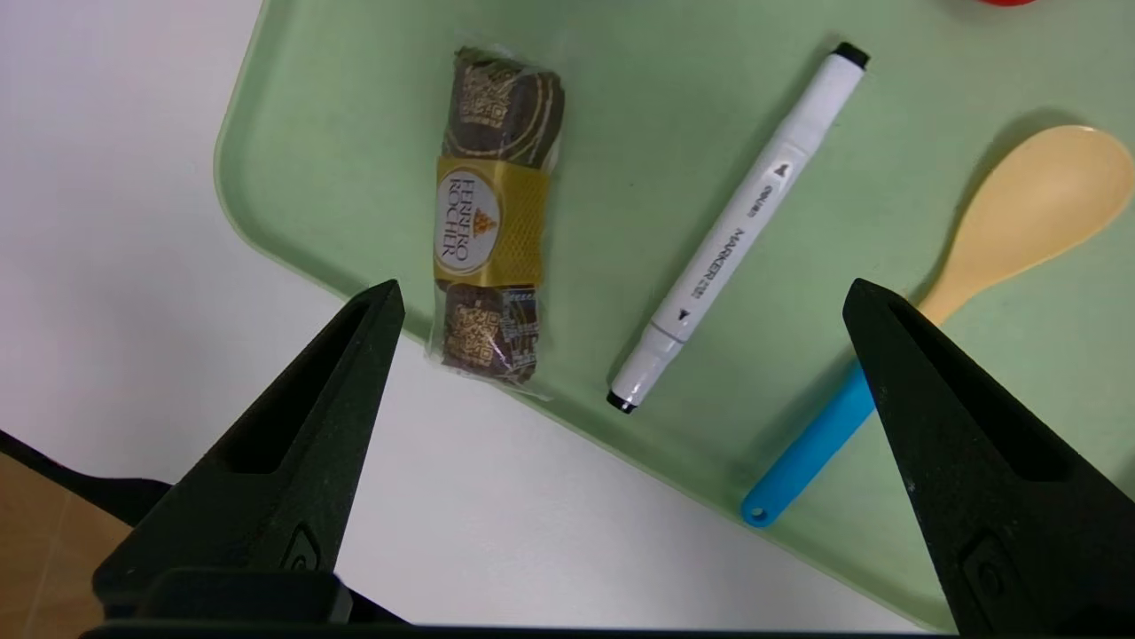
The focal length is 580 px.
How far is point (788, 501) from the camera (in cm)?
22.3
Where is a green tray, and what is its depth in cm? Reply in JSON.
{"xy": [687, 72], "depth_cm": 21.2}
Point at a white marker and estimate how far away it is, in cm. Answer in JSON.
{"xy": [798, 138], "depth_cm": 19.8}
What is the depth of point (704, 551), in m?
0.254
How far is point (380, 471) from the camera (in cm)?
27.0
